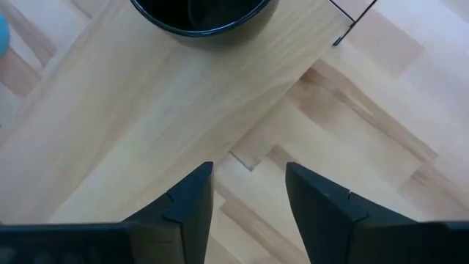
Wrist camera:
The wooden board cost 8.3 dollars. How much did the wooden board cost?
The wooden board cost 8.3 dollars.

How far off is the black cup located at (x=209, y=13) from the hand's fingertips?
18.1 cm in a straight line.

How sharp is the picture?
Slightly soft

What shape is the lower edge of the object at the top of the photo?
A smooth curve

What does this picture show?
Two dark gripper fingers are above a pale wooden surface, with part of a black container visible at the top.

